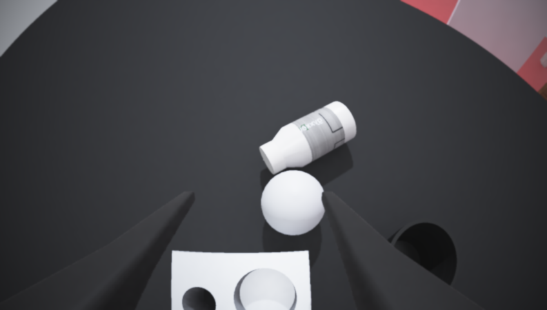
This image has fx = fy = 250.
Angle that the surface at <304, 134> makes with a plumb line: 81°
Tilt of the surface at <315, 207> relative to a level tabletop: 43°
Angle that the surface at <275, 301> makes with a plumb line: 90°
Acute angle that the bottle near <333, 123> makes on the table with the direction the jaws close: 29°
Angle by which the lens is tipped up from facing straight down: 26°
